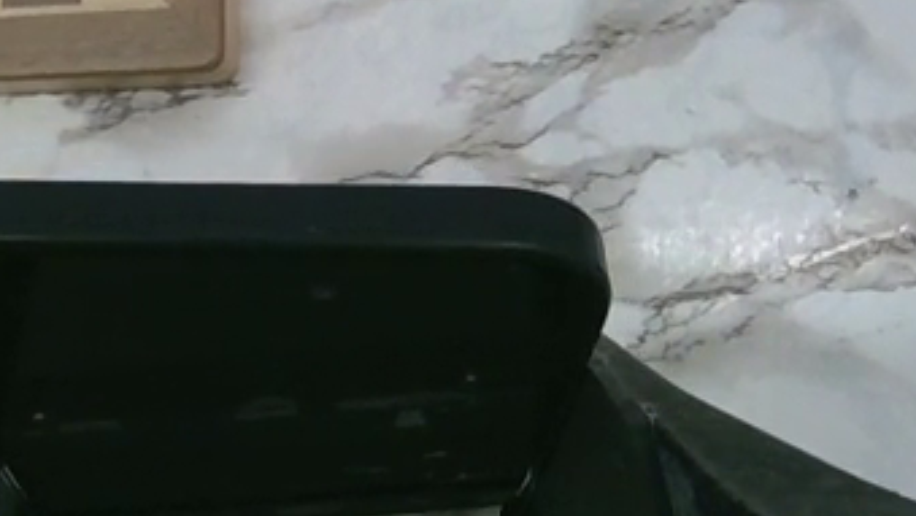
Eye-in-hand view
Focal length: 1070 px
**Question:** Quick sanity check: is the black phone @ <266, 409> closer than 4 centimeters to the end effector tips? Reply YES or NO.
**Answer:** YES.

